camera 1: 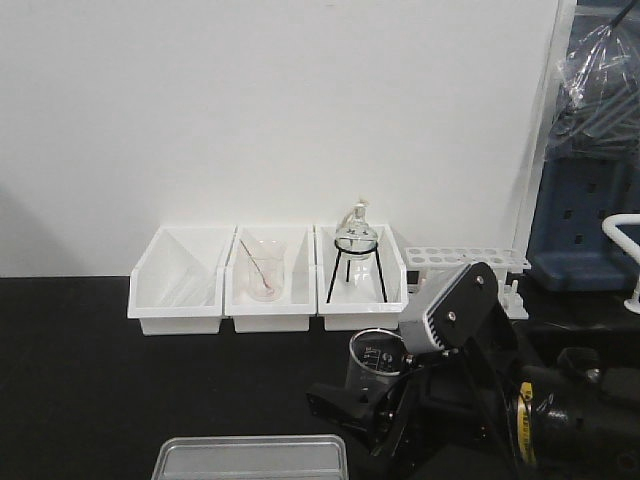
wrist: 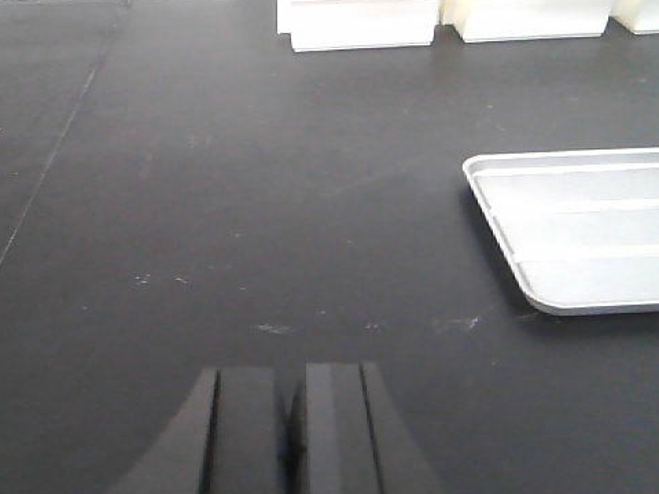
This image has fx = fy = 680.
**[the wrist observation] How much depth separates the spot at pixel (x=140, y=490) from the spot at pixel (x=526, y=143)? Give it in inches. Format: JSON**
{"value_in": 15.3}

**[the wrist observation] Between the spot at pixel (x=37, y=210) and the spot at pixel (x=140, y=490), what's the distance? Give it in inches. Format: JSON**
{"value_in": 14.2}

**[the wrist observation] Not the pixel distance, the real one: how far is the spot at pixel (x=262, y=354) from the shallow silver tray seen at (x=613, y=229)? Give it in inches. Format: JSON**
{"value_in": 8.3}

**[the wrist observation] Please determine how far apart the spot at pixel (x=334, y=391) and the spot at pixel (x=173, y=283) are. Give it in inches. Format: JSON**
{"value_in": 10.1}

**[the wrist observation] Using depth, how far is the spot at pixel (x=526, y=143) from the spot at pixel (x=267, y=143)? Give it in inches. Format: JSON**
{"value_in": 7.0}

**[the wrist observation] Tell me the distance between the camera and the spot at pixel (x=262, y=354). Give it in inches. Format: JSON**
{"value_in": 12.1}

